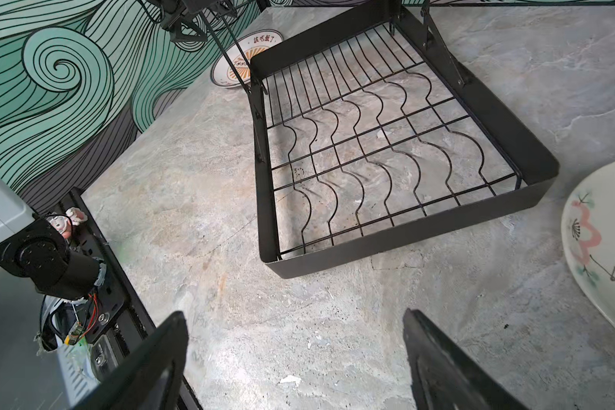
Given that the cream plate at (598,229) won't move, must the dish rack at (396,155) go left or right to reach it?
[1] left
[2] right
2
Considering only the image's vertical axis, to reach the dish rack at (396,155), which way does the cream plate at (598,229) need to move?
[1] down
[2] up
2
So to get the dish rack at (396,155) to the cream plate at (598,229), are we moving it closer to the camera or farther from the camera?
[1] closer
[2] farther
1
